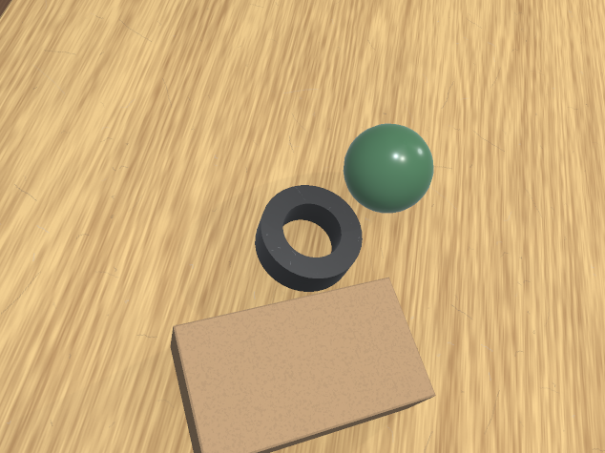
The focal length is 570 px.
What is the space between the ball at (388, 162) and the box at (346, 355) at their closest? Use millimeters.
~46 mm

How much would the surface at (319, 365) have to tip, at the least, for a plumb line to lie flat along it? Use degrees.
~90°

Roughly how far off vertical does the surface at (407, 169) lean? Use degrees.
~56°

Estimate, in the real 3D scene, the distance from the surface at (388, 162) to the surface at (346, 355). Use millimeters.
~104 mm

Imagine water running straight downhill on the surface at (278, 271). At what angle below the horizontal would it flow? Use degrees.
~90°

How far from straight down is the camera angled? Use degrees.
~31°

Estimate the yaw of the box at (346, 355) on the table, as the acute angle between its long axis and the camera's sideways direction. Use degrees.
~18°

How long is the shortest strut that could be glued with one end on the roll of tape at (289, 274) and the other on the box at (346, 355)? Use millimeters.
~11 mm

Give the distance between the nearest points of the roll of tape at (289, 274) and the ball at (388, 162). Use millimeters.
~7 mm

